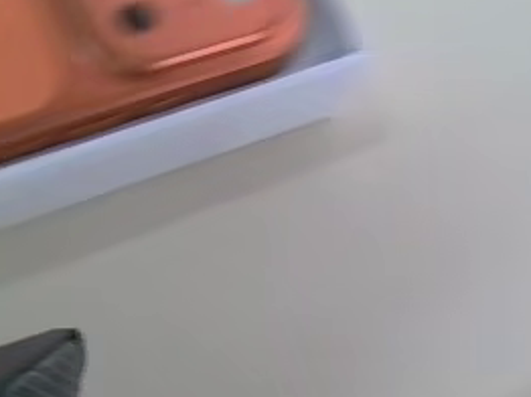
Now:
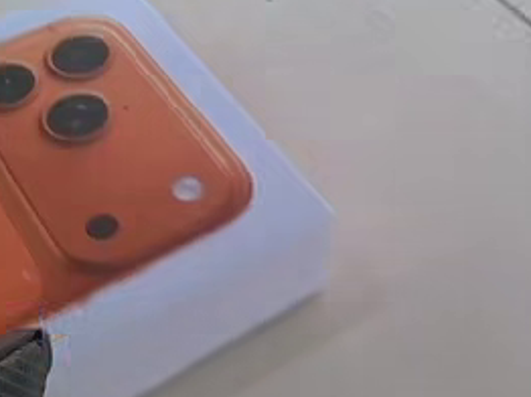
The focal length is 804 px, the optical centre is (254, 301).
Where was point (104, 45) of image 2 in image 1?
out of view
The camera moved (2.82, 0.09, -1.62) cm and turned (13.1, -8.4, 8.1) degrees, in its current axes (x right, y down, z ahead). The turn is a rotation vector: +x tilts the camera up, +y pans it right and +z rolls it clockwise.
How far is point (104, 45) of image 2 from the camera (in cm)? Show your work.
Match in image 1: out of view, so can't triangulate
Estimated depth ≈ 19.9 cm
